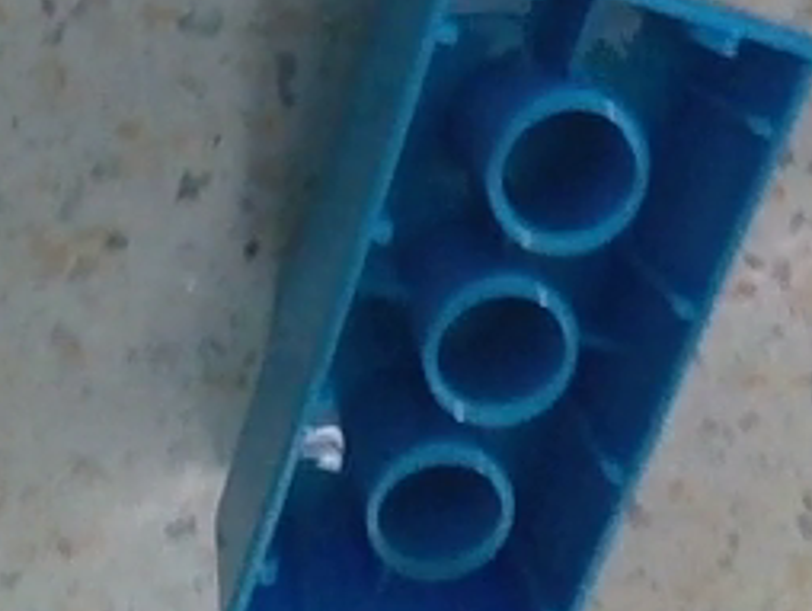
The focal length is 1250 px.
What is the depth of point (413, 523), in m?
0.111
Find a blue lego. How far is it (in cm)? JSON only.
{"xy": [564, 129], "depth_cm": 10.3}
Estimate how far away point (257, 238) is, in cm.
12.0
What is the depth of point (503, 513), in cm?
10.9
